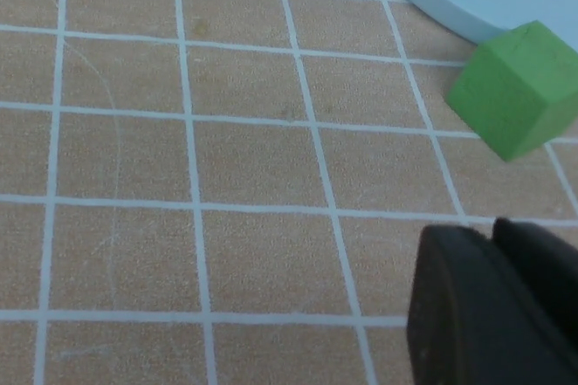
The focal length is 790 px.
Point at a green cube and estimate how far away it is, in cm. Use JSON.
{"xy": [523, 88], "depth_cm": 28.3}
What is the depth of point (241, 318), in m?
0.24
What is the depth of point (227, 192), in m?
0.27
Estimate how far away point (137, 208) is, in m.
0.26
